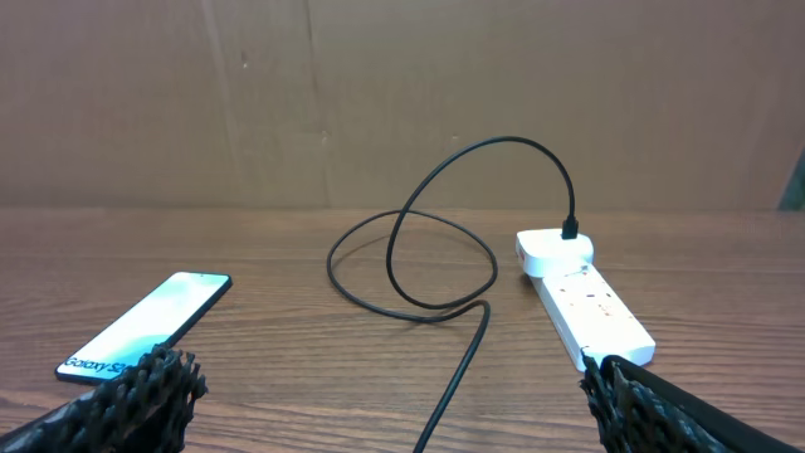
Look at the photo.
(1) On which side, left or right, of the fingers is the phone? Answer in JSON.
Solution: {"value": "left"}
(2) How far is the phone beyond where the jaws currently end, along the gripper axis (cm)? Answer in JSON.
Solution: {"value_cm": 24.2}
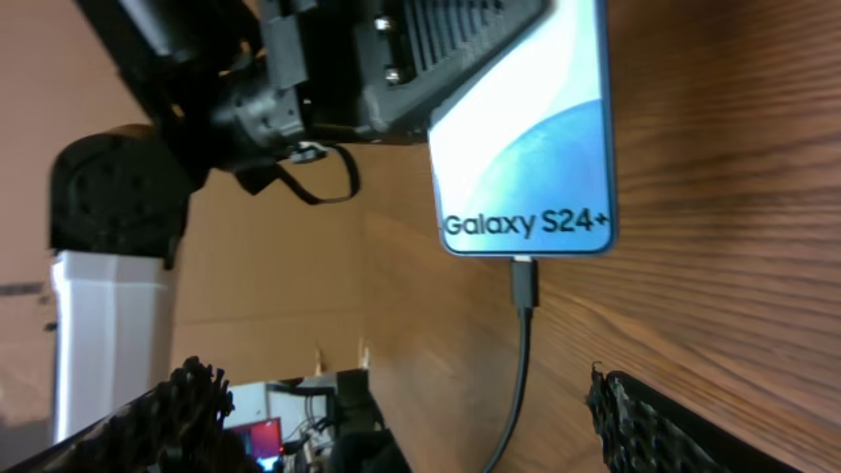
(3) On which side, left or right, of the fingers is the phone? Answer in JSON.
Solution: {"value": "right"}
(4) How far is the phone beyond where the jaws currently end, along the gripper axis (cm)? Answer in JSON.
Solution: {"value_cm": 10.0}
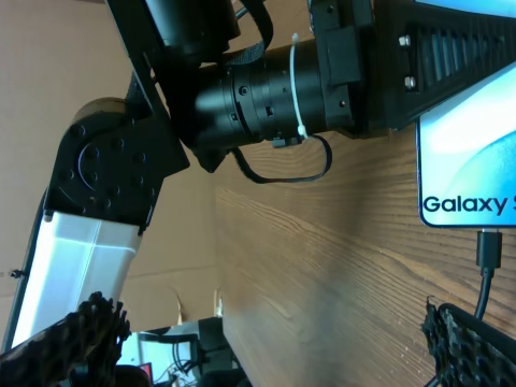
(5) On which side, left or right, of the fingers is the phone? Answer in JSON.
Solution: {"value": "right"}
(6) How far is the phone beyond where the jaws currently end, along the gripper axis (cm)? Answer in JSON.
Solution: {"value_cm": 11.5}
